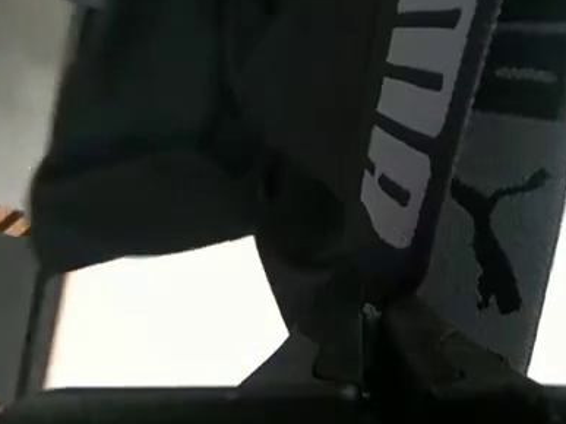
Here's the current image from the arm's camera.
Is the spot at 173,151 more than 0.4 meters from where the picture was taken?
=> No.
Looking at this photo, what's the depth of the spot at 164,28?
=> 22 centimeters from the camera.
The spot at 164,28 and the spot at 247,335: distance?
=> roughly 16 centimeters
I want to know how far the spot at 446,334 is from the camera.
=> Roughly 7 centimeters.
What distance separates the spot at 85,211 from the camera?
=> Its depth is about 23 centimeters.
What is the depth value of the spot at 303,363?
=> It's 6 centimeters away.
